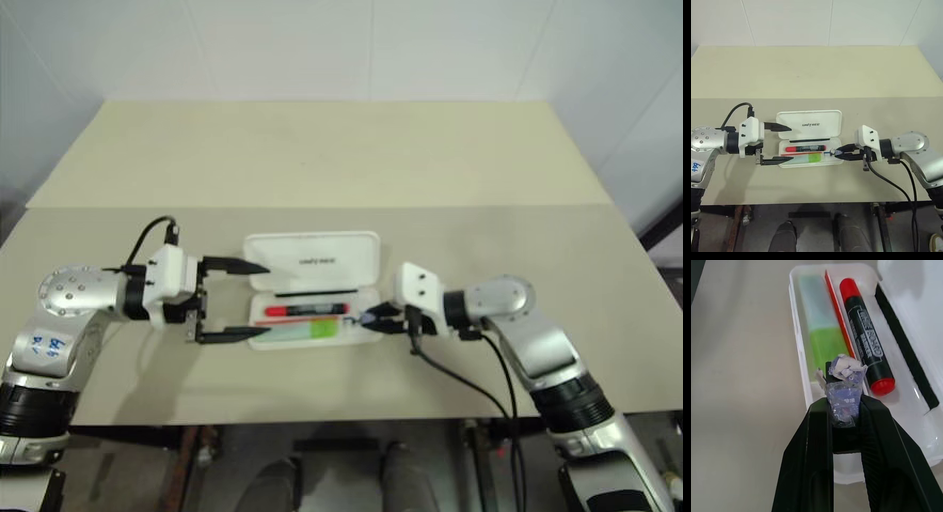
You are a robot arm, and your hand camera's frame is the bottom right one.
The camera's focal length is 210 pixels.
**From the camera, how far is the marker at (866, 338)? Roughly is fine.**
About 0.17m

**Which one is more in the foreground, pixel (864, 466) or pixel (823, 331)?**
Pixel (864, 466)

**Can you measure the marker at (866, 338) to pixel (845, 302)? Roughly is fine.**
About 0.05m

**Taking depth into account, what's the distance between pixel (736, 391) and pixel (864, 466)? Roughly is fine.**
About 0.12m

